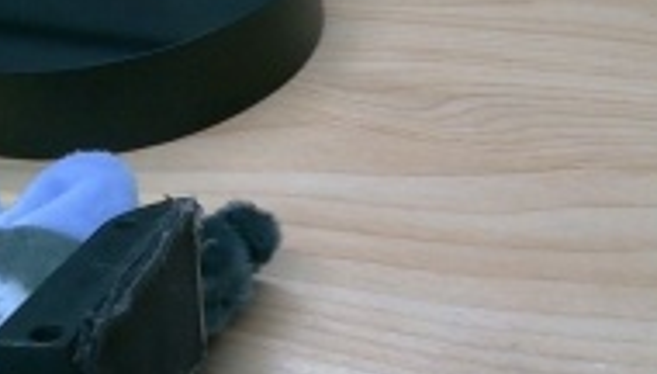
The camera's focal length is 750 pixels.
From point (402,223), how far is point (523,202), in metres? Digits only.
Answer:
0.033
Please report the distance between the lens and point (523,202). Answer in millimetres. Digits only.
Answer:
197
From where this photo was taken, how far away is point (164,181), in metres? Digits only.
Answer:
0.216
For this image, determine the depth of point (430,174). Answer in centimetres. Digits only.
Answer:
20.9
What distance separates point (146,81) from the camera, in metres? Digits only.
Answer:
0.216
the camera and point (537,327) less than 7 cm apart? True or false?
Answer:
false
